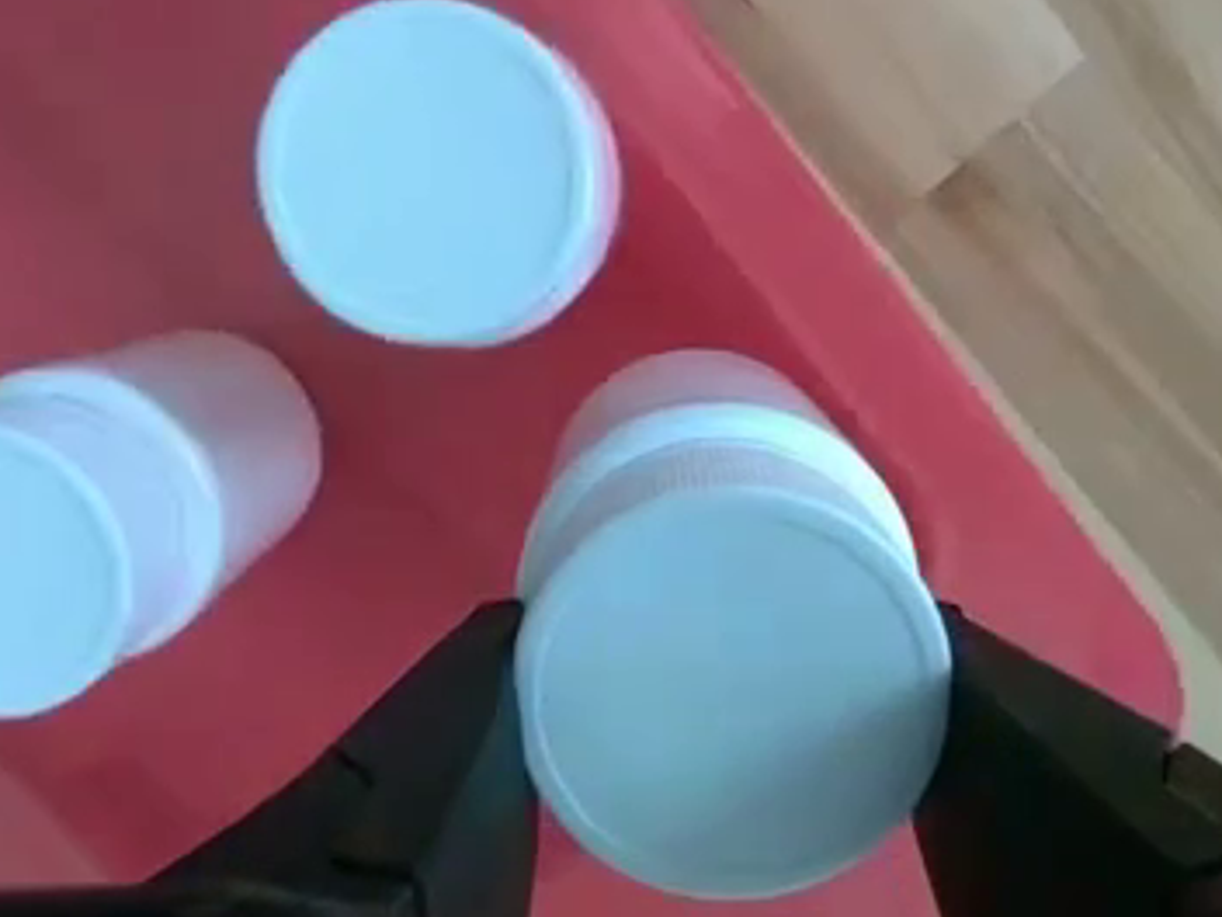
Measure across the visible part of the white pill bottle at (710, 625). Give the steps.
Physical span ≈ 3.3 cm
Edge pixels: (522, 625), (946, 625)
Span in pixels = 946 − 522 = 424 px
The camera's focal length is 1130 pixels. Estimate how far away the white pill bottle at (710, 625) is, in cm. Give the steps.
Distance = focal length × physical span ÷ span in pixels = 1130 × 3.3 ÷ 424 = 8.8 cm
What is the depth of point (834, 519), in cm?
8.6
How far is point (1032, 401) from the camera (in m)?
0.193
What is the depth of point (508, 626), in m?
0.098
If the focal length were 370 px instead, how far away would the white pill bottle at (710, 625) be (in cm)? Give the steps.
Distance = focal length × physical span ÷ span in pixels = 370 × 3.3 ÷ 424 = 2.9 cm
